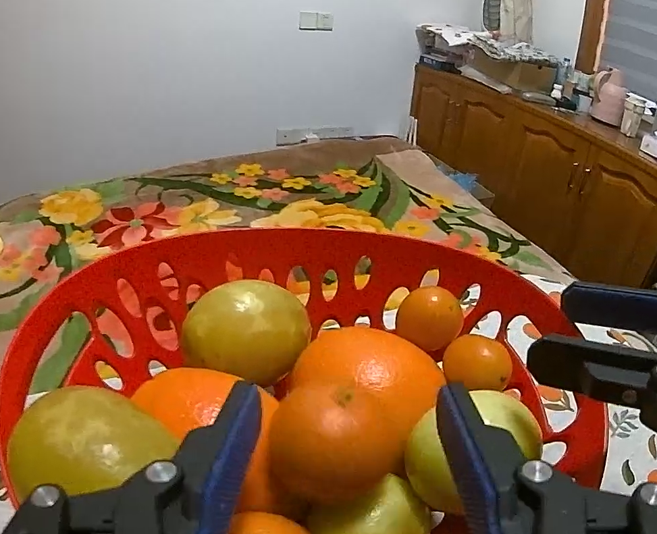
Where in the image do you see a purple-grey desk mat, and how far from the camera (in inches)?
No purple-grey desk mat in view, so I can't say.
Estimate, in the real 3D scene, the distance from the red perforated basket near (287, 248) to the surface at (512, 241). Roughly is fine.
Estimated: 35 in.
